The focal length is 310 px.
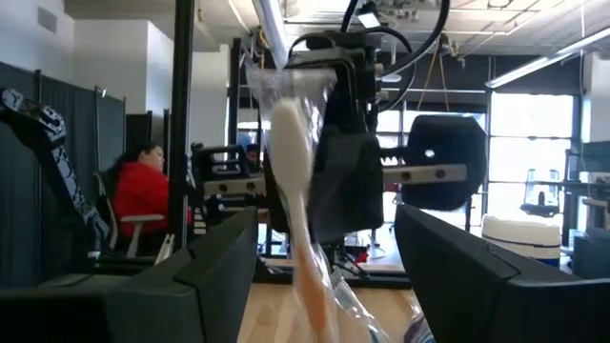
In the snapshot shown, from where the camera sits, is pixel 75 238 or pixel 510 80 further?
pixel 510 80

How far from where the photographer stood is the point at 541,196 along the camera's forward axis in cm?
366.5

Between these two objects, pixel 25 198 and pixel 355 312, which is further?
pixel 25 198

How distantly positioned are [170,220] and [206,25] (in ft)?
12.667

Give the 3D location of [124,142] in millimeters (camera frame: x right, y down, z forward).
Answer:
(-1928, -273, 3300)

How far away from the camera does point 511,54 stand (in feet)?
13.832

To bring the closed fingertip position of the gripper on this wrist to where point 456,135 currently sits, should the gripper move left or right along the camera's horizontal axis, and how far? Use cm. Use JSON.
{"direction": "right", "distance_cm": 7.9}

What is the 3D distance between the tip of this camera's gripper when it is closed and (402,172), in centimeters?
9.5

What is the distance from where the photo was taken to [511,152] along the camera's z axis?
3989 mm

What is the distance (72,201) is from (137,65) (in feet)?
11.254

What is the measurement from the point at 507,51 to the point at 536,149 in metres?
1.418

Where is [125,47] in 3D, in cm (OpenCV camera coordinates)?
(-207.2, -140.1, 355.5)

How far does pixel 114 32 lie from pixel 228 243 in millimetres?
4370

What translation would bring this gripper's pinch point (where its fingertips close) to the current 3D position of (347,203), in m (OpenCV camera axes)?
(0.011, -0.001, 0.047)

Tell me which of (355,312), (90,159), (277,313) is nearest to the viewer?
(355,312)

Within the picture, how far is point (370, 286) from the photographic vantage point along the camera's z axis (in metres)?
0.725

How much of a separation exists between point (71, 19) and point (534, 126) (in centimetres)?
568.3

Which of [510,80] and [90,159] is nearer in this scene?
[90,159]

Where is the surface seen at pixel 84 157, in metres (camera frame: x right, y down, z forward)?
(-1.974, -0.091, 2.753)

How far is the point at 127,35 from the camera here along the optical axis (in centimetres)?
356.5

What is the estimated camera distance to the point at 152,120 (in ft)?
11.690

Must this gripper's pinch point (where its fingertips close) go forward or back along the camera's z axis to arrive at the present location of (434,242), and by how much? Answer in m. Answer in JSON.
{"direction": "back", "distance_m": 0.028}

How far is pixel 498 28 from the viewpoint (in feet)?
12.299

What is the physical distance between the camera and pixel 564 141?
145.58 inches

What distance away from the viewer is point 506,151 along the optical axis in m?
4.032

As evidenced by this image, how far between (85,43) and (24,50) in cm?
68.5

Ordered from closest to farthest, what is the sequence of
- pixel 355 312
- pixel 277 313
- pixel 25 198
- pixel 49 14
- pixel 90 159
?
pixel 355 312 < pixel 277 313 < pixel 25 198 < pixel 90 159 < pixel 49 14
